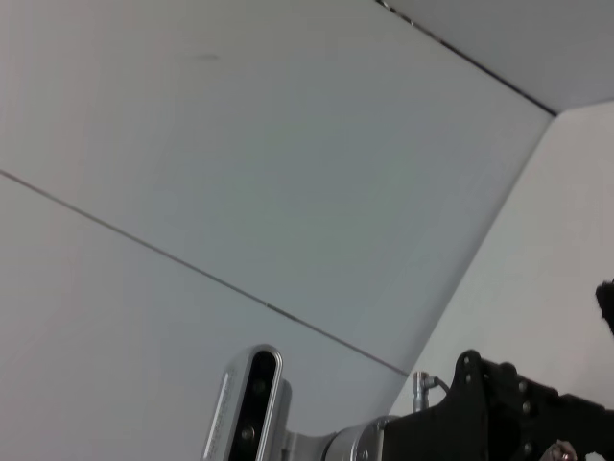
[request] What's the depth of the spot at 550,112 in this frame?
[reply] About 0.78 metres from the camera.
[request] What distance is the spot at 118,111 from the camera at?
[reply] 0.69 metres, roughly.
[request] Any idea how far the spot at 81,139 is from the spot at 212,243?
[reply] Approximately 0.19 metres.
